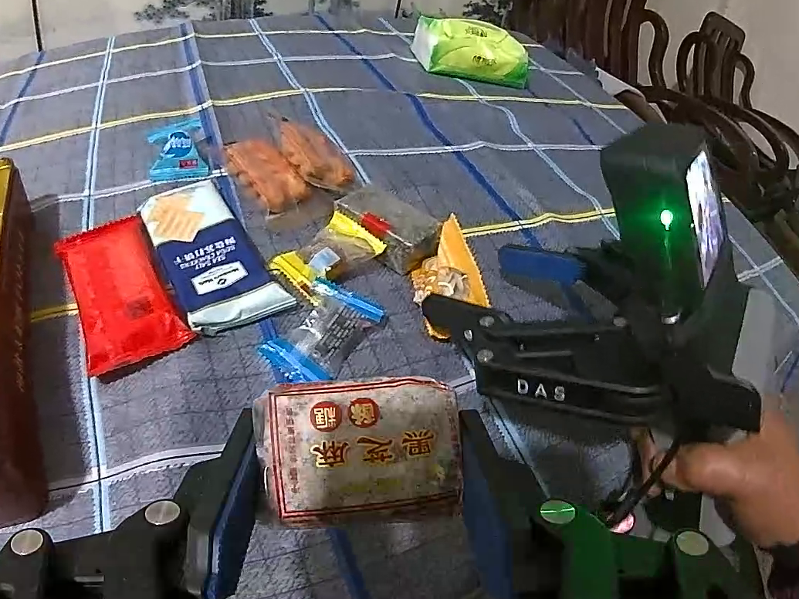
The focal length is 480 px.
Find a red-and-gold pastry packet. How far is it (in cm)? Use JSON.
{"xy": [363, 449], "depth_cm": 9.9}
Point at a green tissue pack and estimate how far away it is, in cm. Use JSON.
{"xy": [469, 52], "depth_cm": 50.8}
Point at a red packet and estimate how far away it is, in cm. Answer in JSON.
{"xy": [122, 301], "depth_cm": 23.8}
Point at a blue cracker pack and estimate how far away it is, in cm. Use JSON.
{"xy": [211, 262], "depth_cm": 26.2}
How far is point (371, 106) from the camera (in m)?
0.443
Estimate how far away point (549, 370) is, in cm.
17.4
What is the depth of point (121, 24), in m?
0.891
